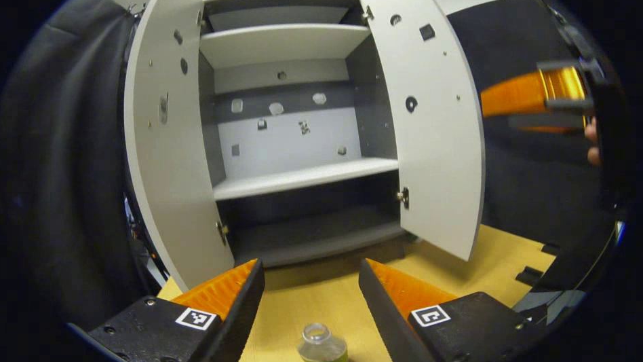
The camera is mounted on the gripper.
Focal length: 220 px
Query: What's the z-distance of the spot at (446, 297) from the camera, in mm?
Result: 87 mm
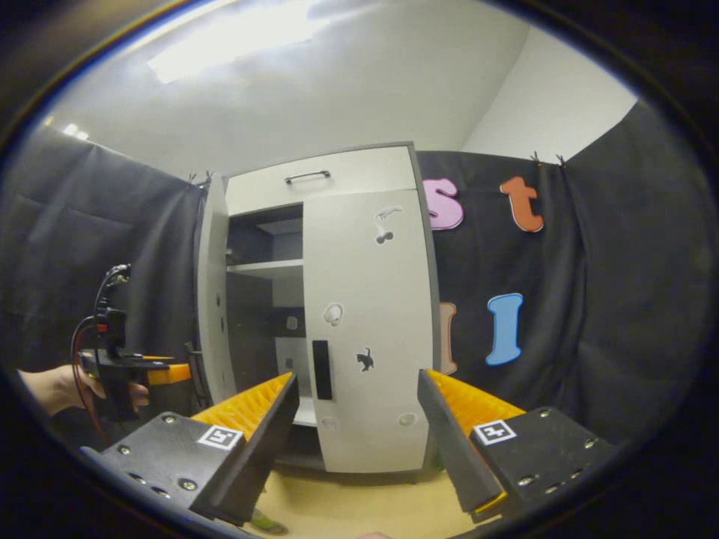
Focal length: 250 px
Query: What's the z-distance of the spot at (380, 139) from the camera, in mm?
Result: 2096 mm
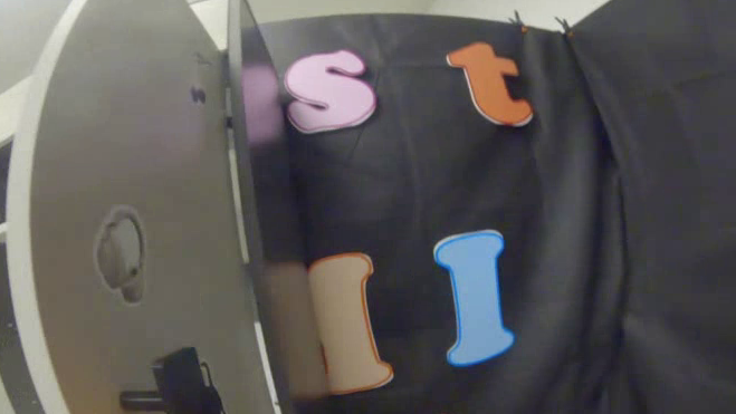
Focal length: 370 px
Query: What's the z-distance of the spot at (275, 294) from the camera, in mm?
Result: 337 mm
